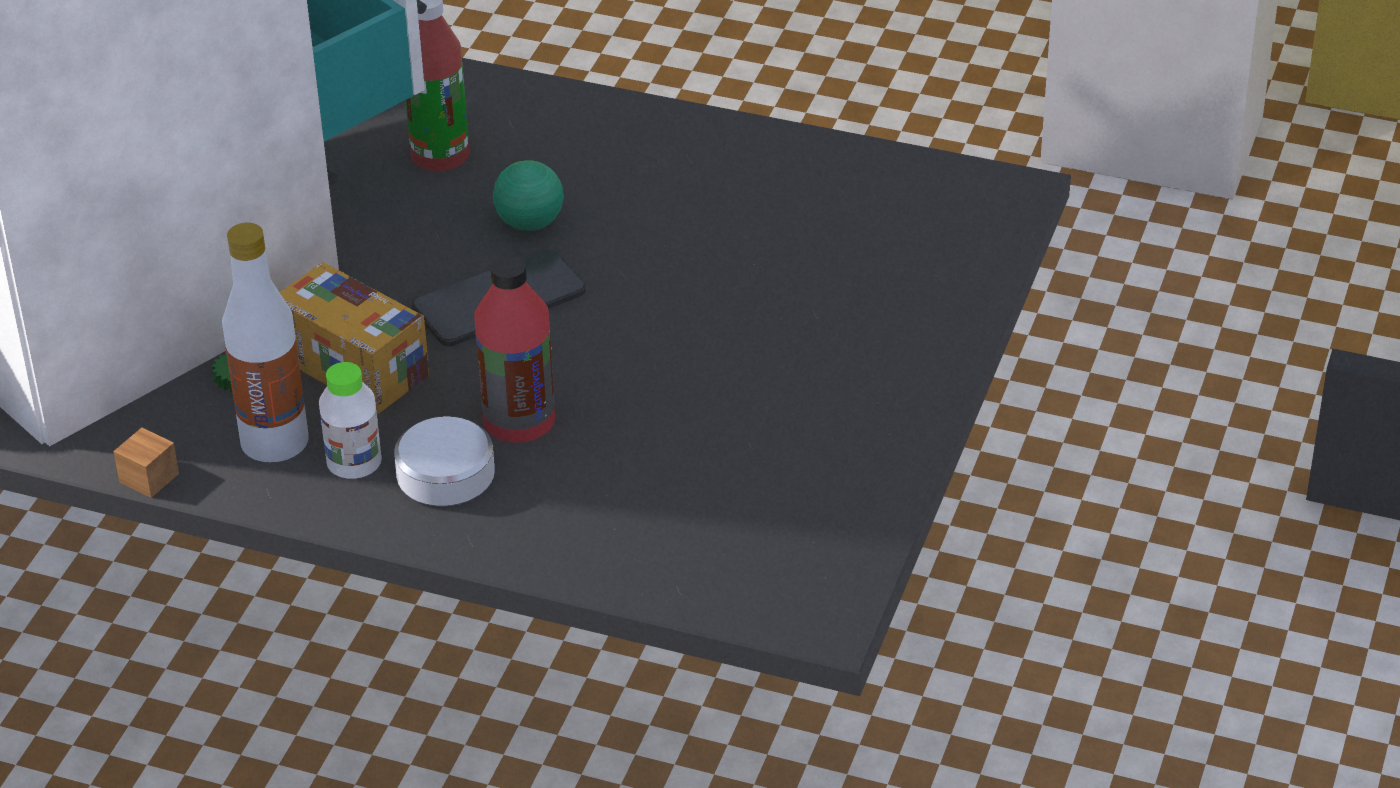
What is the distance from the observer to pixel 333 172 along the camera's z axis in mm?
2882

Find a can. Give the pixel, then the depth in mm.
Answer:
(444,461), 2644 mm

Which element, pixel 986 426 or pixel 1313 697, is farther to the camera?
pixel 986 426

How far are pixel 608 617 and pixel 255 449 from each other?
0.37 metres

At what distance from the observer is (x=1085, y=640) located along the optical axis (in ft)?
11.70

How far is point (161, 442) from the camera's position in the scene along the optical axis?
8.746 feet

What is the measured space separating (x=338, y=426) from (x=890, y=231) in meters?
0.60

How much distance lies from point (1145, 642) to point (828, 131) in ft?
2.77

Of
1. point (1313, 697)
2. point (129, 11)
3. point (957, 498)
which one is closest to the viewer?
point (129, 11)

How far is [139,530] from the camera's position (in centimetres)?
372.8

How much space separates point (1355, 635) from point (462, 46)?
1.63 metres

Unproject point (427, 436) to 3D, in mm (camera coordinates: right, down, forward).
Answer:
(-236, 37, 2669)

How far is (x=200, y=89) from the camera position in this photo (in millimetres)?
2632

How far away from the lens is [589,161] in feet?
9.90

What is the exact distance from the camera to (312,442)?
106.99 inches

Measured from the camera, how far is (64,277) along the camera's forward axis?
2631mm

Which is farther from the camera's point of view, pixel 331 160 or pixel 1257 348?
pixel 1257 348

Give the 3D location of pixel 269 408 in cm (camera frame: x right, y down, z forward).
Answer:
(-37.1, 1.2, 265.8)
